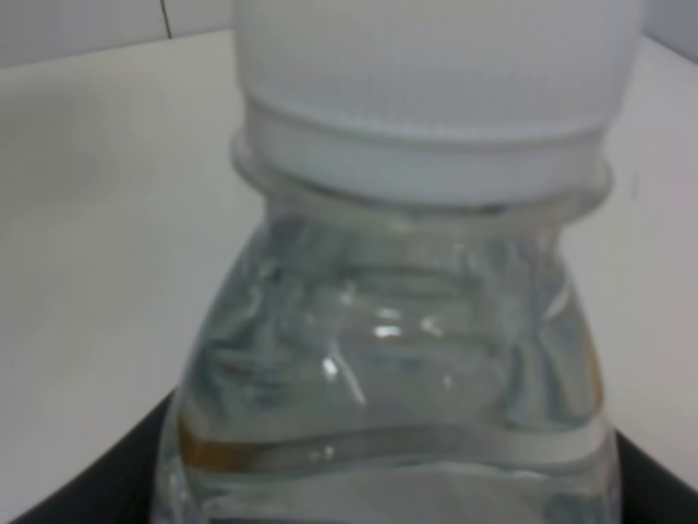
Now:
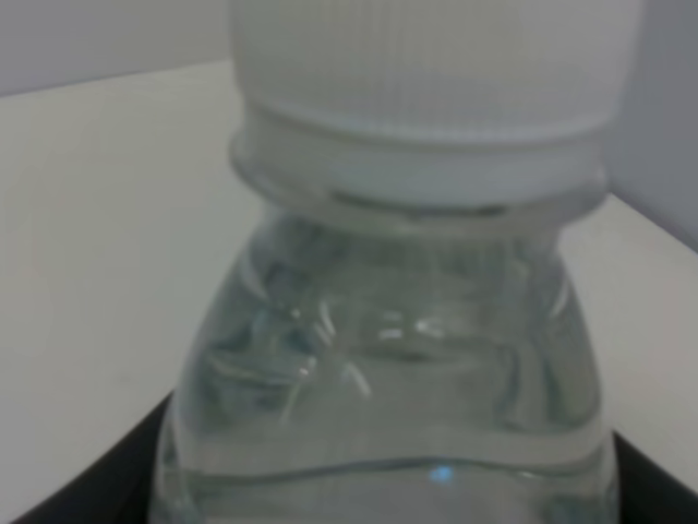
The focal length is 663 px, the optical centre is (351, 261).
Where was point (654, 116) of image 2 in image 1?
out of view
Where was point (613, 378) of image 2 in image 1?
out of view
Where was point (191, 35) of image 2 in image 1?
out of view
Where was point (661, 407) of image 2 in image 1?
out of view
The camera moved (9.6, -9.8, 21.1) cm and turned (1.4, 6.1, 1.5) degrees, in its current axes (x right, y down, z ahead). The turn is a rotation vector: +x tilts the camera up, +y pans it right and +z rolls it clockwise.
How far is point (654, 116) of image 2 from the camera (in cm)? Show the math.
Same point in image 1: out of view, so can't triangulate
Depth by eye ≈ 31.5 cm
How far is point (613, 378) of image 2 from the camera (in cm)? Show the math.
Same point in image 1: out of view, so can't triangulate
Depth by eye ≈ 25.8 cm
